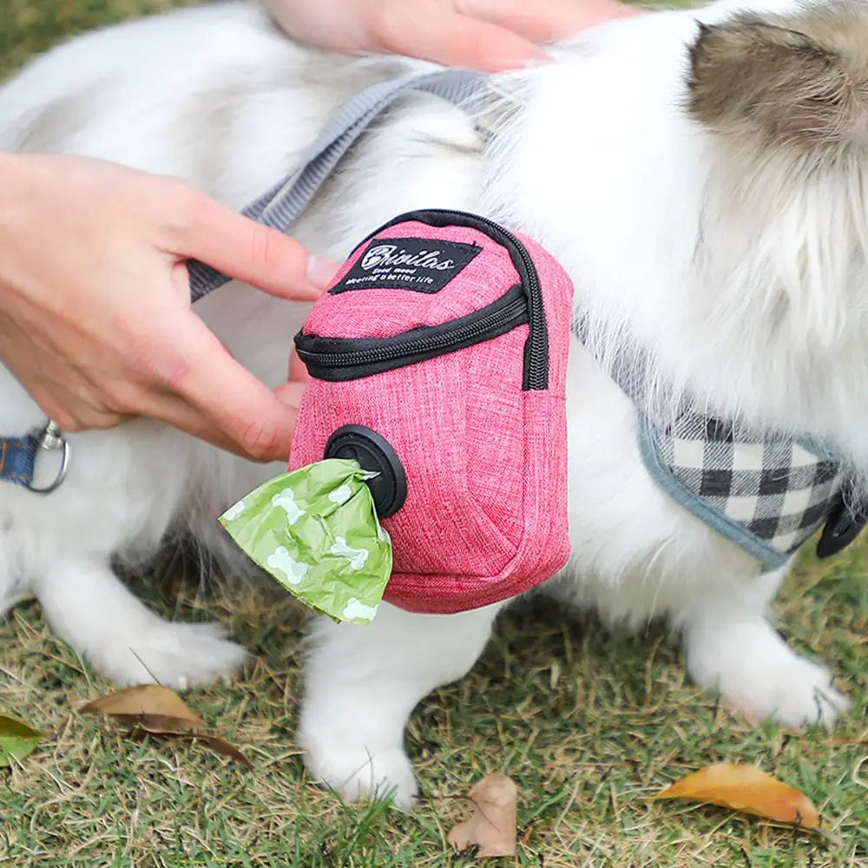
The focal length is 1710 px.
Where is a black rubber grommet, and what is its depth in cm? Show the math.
Location: (372, 461)
Edges: (343, 426), (403, 505)
Size in pixels = sqrt((403 - 343)**2 + (505 - 426)**2) = 99 px
Physical size ~ 3.0 cm
Depth = focal length * physical size / size in pixels = 1710 * 3.0 / 99 = 51.8 cm
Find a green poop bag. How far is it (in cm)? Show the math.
Location: (318, 538)
Edges: (263, 484), (381, 599)
Size in pixels = sqrt((381 - 263)**2 + (599 - 484)**2) = 165 px
Physical size ~ 5.0 cm
Depth = focal length * physical size / size in pixels = 1710 * 5.0 / 165 = 51.8 cm
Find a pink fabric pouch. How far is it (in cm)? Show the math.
Location: (449, 401)
Edges: (421, 213), (476, 606)
Size in pixels = sqrt((476 - 421)**2 + (606 - 213)**2) = 397 px
Physical size ~ 12.3 cm
Depth = focal length * physical size / size in pixels = 1710 * 12.3 / 397 = 53.0 cm
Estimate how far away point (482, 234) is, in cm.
55.8
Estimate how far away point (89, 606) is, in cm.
78.8
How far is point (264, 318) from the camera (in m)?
0.716
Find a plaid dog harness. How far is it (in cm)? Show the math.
Location: (744, 483)
Edges: (640, 437), (825, 517)
Size in pixels = sqrt((825 - 640)**2 + (517 - 437)**2) = 202 px
Physical size ~ 7.4 cm
Depth = focal length * physical size / size in pixels = 1710 * 7.4 / 202 = 62.6 cm
